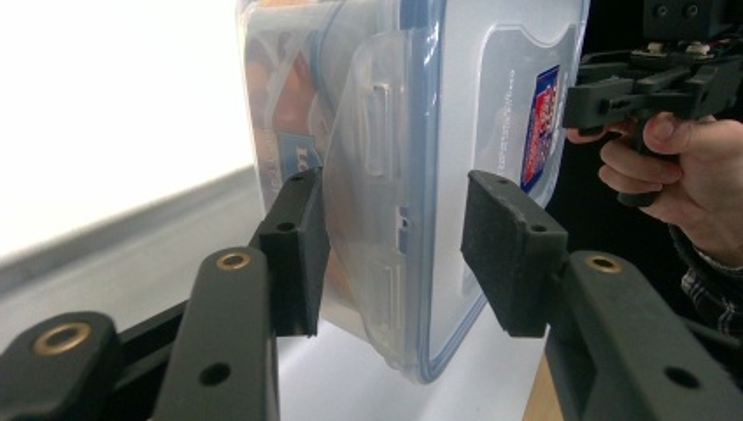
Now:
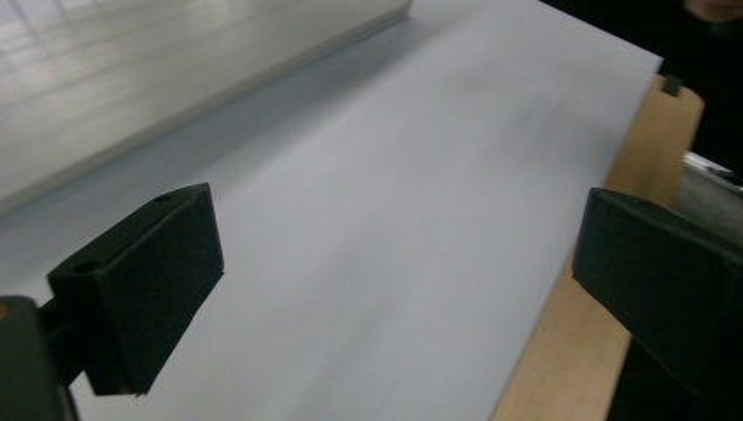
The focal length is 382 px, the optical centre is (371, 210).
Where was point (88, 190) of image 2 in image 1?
out of view
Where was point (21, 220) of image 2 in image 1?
out of view
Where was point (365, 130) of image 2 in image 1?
[355, 352]
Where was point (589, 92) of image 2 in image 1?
hidden
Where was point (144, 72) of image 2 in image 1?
[177, 293]
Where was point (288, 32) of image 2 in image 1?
hidden
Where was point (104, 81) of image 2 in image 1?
[142, 305]
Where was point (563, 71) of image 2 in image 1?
hidden
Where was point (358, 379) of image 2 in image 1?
out of view
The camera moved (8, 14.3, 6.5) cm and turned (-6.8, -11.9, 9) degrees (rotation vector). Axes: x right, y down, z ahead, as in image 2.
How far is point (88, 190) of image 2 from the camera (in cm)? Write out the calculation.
Match in image 1: out of view, so can't triangulate
Depth ≈ 21.7 cm
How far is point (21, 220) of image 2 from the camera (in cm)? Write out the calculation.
Match in image 1: out of view, so can't triangulate
Depth ≈ 20.0 cm
